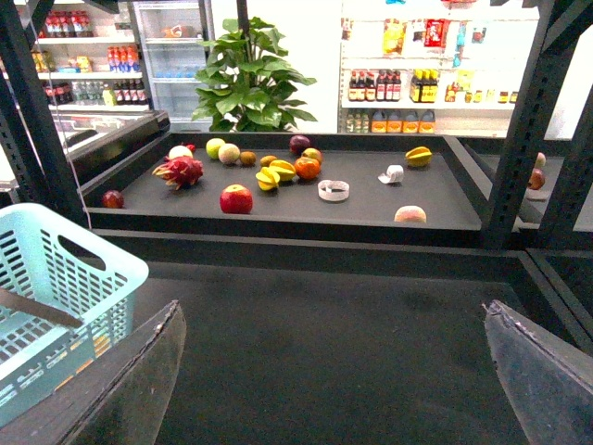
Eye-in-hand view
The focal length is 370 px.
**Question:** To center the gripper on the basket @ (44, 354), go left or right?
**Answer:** Left

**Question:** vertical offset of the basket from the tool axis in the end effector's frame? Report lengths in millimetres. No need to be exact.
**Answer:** Down 247 mm

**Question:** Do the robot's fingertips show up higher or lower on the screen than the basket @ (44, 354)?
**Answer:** Higher

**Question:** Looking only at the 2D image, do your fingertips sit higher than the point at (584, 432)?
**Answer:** Yes

